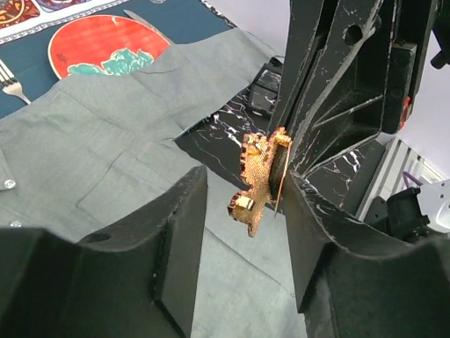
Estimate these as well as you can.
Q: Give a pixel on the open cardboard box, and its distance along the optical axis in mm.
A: I don't see the open cardboard box anywhere in the frame.
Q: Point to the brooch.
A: x=258, y=180
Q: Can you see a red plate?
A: Yes
